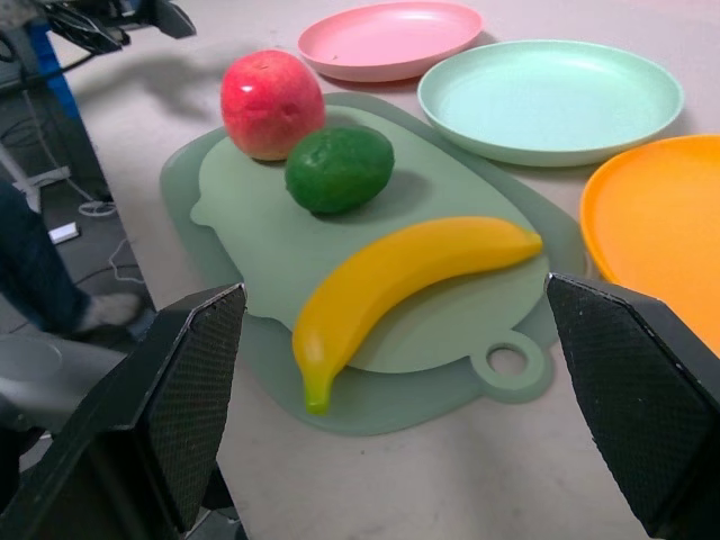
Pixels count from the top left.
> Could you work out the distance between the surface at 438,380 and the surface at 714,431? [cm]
Looks like 15.2 centimetres.
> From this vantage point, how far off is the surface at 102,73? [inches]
I'd say 20.5 inches.
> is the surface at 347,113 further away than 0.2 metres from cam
Yes
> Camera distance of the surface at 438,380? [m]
0.205 metres, roughly.
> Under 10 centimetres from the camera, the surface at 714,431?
Yes
